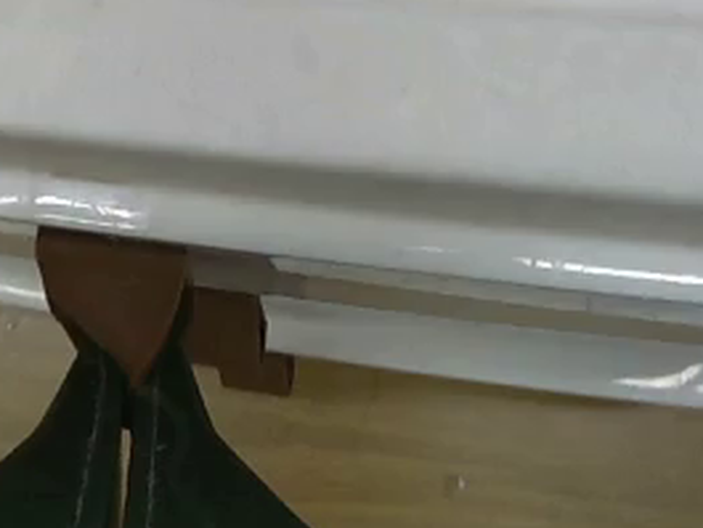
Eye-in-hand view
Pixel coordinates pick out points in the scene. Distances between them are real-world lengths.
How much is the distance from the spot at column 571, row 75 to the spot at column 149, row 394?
5.8 centimetres.
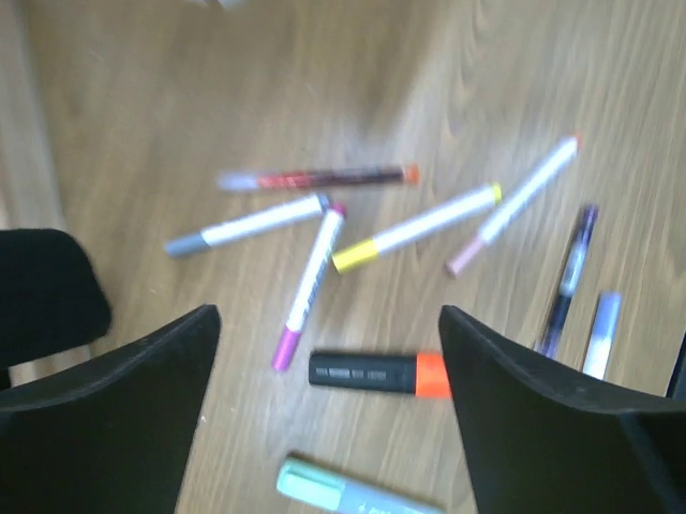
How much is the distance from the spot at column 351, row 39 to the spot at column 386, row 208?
12.5 centimetres.
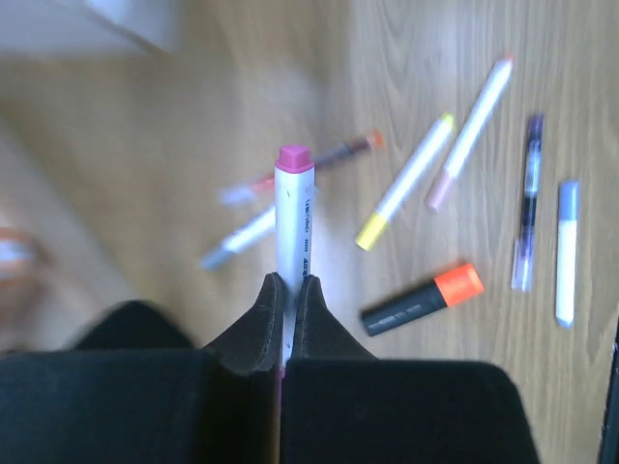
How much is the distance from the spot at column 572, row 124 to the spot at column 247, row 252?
27.9 centimetres.
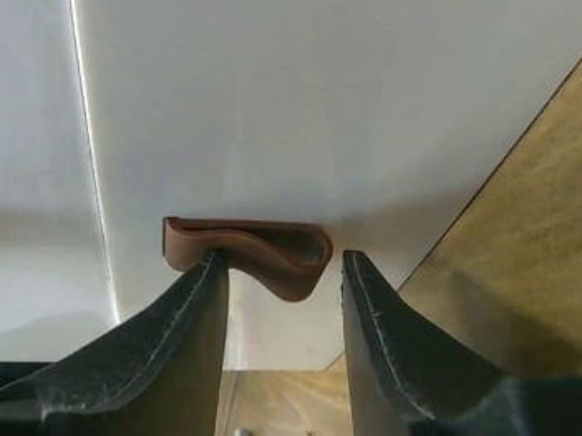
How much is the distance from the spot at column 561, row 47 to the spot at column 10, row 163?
9.4 centimetres.
